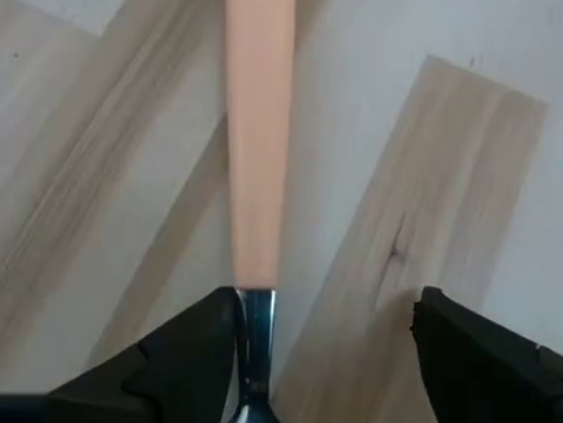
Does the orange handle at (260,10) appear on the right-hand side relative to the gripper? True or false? false
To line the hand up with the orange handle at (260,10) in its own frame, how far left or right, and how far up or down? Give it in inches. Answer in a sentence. To line the gripper up with the orange handle at (260,10) in its own frame, it should move 0.6 in left and 2.7 in up.
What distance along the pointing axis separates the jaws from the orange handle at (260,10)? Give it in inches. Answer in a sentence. In the gripper's forward direction, the gap from the tips to the orange handle at (260,10) measures 0.5 in.
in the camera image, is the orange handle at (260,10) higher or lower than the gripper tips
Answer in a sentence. The orange handle at (260,10) is higher in the camera image.
